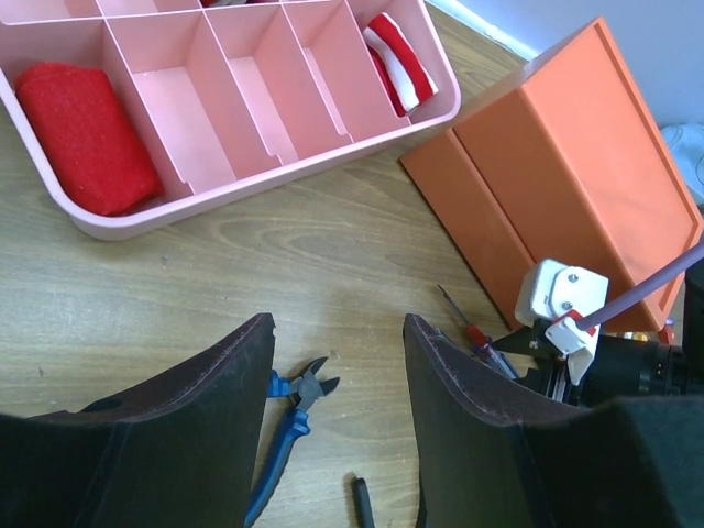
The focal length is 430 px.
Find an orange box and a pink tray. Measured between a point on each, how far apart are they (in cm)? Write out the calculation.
Orange box: pixel (556, 167), depth ~ 32.0 cm
Pink tray: pixel (301, 79), depth ~ 31.9 cm
Gap across the image ~ 20.1 cm
Depth gap = 32.0 - 31.9 = 0.1 cm
Total distance = sqrt(gap across the image**2 + depth gap**2) = sqrt(20.1**2 + 0.1**2) = 20.1 cm
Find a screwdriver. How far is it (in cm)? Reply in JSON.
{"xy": [487, 351], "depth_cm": 43.0}
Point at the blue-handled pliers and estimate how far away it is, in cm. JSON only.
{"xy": [304, 389], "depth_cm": 32.2}
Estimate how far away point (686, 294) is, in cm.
24.5
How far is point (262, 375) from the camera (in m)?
0.130
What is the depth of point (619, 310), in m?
0.238
